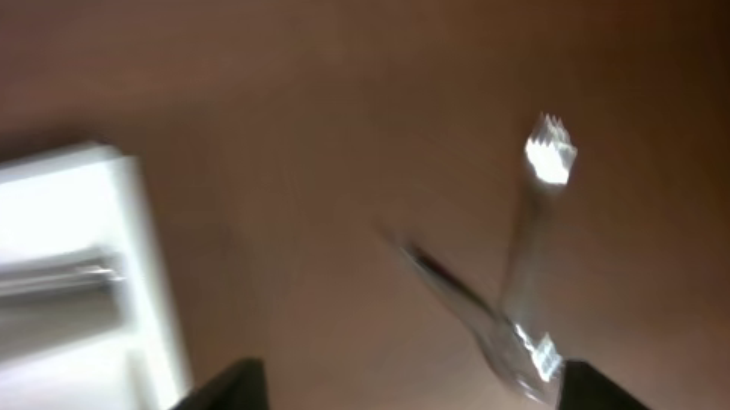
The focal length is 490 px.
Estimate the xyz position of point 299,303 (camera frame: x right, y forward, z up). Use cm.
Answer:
(-4.9, 37.9, -7.5)

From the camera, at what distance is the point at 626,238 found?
0.411 meters

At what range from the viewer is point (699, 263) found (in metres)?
0.415

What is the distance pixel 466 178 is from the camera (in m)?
0.402

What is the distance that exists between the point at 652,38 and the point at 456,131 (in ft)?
0.709

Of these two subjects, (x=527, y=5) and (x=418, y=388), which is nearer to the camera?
(x=418, y=388)

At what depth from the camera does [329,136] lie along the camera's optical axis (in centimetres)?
39.4

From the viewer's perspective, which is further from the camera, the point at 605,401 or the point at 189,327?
the point at 189,327

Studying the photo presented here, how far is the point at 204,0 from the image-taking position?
1.296ft

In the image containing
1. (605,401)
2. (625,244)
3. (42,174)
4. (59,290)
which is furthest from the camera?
(625,244)

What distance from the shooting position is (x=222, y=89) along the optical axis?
390 mm

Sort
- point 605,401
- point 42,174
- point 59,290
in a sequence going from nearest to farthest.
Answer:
point 605,401, point 42,174, point 59,290

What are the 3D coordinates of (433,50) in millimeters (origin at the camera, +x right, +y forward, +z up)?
(59, 410, 131)

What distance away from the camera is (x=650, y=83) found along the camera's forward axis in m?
0.428

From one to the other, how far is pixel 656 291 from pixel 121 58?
0.479 metres

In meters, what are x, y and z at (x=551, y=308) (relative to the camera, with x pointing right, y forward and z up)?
(0.156, 0.398, -0.087)

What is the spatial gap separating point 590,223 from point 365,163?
0.660 ft

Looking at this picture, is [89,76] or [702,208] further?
[702,208]

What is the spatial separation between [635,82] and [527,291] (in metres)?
0.219

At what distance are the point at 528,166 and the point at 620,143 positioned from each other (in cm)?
9.2

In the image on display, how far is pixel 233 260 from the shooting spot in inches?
14.87

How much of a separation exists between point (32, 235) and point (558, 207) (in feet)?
1.313

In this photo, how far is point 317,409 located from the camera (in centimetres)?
37.3
